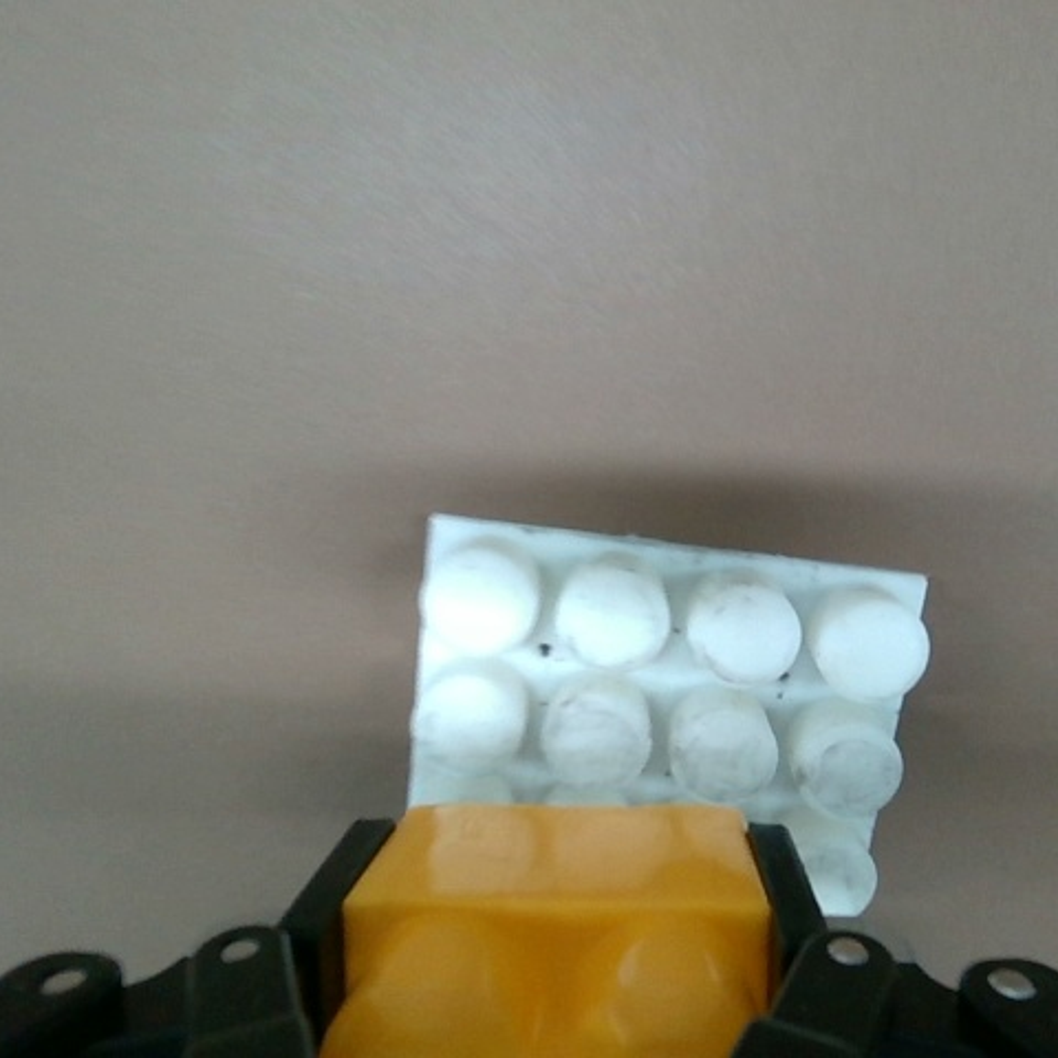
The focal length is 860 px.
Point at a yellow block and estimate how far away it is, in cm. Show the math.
Pixel: (536, 931)
Opposite edges: (344, 931), (768, 931)
Apparent span = 768 - 344 = 424 px
Actual span ≈ 6.0 cm
Depth = focal length · actual span / apparent span = 860 · 6.0 / 424 = 12.2 cm
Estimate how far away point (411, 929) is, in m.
0.118
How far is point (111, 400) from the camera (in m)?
0.210
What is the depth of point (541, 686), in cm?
22.5
